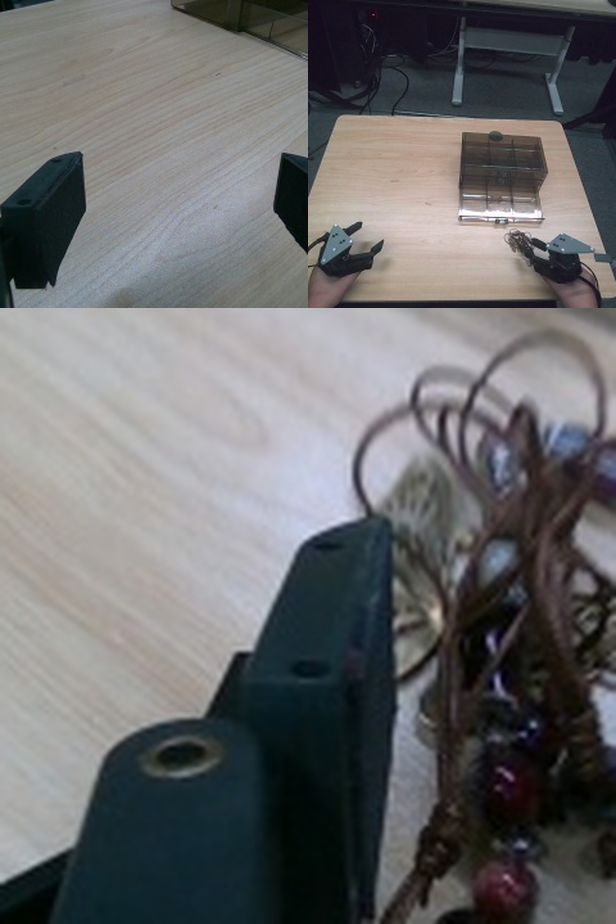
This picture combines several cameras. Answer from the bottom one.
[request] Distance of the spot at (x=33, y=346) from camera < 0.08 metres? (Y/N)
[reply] N
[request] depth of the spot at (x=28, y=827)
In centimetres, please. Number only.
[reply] 13.2
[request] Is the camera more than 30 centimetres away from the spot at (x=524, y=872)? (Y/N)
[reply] N
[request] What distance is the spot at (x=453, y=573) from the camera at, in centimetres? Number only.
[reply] 14.4
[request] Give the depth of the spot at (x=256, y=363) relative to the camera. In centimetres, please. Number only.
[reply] 17.5
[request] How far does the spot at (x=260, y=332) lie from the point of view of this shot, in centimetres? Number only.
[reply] 17.9
